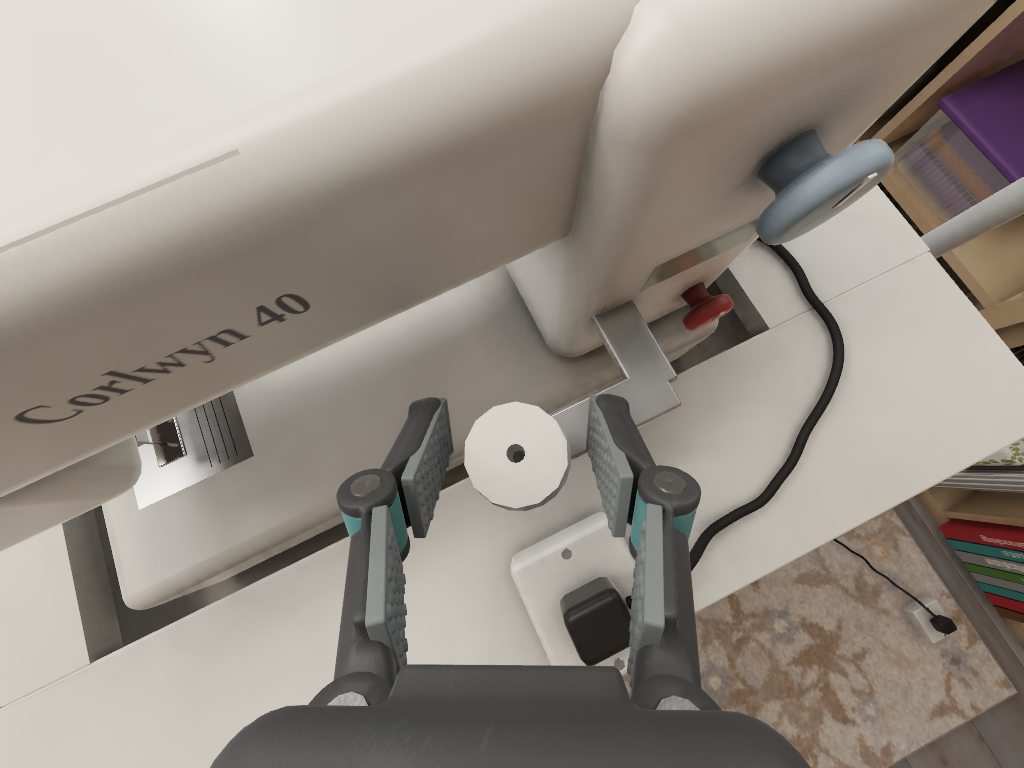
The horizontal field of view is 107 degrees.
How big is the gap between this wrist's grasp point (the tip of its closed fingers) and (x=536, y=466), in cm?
1.8

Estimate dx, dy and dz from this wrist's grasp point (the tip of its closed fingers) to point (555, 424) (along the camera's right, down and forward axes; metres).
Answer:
(0.012, -0.008, -0.014)

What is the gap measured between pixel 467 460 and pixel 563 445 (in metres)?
0.031

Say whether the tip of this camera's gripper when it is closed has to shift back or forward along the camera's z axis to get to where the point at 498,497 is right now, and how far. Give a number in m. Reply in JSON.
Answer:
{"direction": "back", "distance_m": 0.018}

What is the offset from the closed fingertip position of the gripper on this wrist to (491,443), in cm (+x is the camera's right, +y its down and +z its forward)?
(-0.9, -0.2, -1.4)

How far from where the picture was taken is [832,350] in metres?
0.253

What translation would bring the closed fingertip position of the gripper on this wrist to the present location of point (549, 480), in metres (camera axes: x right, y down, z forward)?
(0.009, 0.009, -0.017)

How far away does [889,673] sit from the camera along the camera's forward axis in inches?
33.65

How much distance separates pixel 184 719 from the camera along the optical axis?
223 millimetres

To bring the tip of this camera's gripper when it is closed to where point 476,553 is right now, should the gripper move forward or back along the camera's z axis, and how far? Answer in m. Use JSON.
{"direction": "forward", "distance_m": 0.101}

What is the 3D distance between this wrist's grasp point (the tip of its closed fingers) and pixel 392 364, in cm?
15.8

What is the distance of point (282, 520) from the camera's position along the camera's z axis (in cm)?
24.4

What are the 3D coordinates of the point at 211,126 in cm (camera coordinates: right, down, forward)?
(-5.6, -4.8, 7.0)

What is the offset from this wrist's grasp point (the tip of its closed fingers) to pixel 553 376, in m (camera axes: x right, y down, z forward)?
(0.026, -0.026, 0.122)

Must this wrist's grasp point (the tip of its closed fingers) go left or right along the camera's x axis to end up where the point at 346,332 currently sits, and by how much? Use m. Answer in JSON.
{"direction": "left", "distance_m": 0.057}

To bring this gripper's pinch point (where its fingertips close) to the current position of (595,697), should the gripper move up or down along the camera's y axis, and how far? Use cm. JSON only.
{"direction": "down", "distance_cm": 2.0}

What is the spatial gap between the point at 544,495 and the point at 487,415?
0.100 ft

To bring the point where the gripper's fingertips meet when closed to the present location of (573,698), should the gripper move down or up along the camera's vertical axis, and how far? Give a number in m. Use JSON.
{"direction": "down", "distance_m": 0.020}

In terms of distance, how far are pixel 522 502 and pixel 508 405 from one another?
0.030 m

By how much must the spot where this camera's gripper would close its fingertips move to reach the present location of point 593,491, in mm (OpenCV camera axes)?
(49, 47, 106)
